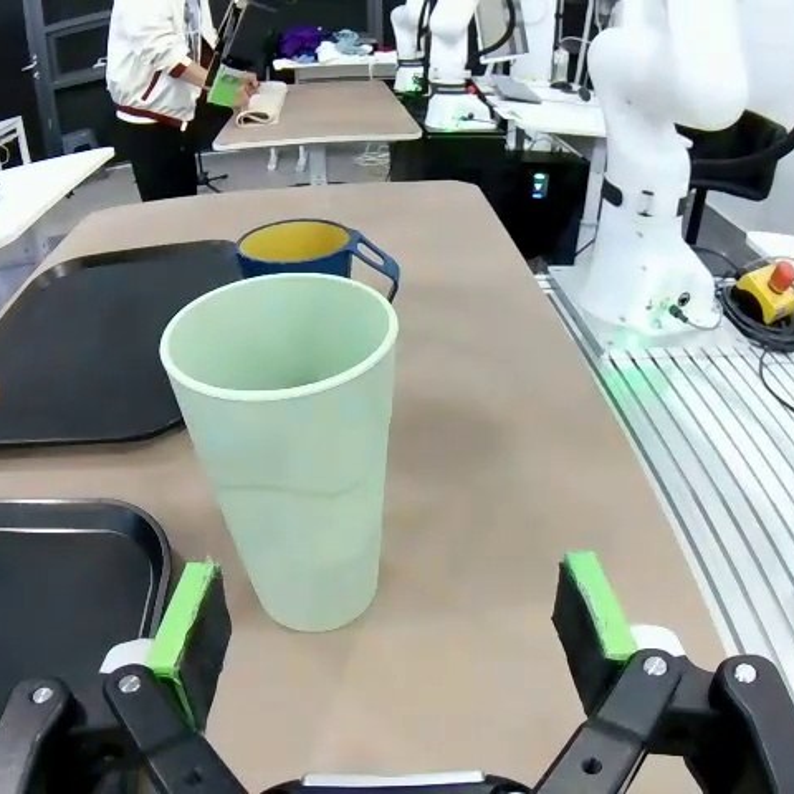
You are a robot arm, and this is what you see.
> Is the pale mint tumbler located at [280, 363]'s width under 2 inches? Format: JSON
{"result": false}
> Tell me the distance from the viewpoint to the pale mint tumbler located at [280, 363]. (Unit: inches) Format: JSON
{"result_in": 10.4}
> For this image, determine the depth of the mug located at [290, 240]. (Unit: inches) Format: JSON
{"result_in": 16.4}
